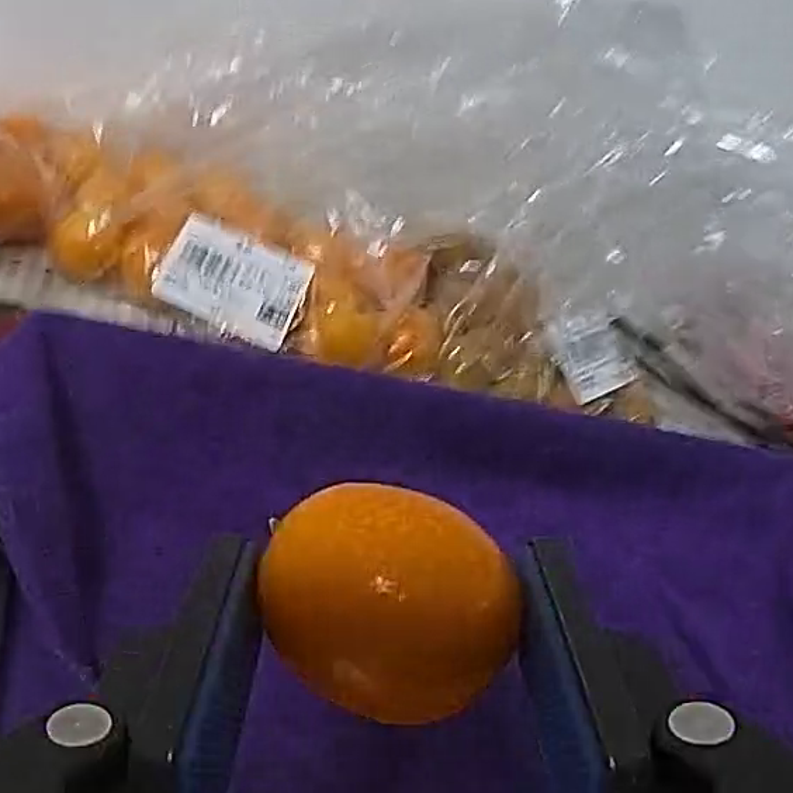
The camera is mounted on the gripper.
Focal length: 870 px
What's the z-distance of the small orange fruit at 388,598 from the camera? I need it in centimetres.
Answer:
Approximately 10.4 centimetres
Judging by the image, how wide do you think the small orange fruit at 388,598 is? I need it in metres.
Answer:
Approximately 0.035 metres
